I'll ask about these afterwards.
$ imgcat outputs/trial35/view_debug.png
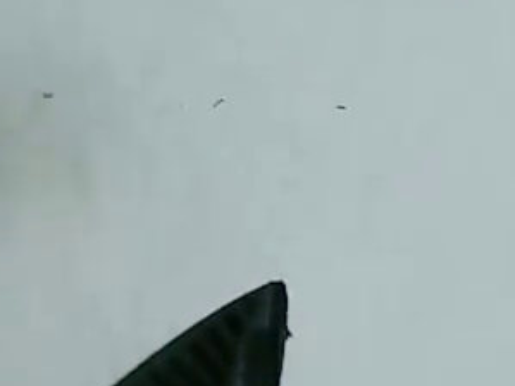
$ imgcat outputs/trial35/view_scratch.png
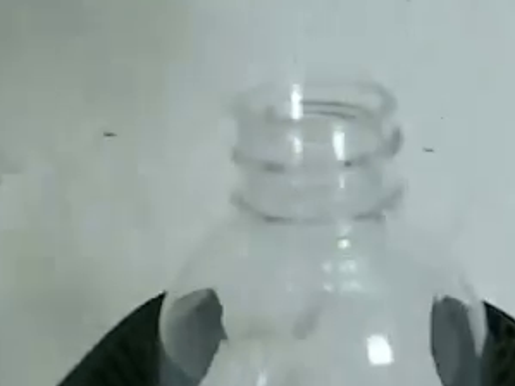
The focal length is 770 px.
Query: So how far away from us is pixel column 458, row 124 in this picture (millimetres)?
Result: Estimated at 199 millimeters.
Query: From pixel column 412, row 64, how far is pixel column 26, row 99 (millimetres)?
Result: It's about 94 millimeters.
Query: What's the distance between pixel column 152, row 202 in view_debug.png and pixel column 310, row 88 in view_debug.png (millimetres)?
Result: approx 56 millimeters
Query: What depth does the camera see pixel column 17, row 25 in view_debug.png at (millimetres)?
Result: Close to 195 millimeters.
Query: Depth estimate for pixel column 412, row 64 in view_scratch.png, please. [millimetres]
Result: Roughly 195 millimeters from the viewpoint.
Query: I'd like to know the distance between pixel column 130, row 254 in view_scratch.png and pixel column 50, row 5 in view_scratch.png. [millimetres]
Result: roughly 62 millimeters
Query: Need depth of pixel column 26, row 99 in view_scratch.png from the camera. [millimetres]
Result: That's 193 millimeters.
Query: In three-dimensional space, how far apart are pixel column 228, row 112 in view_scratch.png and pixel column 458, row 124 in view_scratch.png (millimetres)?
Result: Close to 60 millimeters.
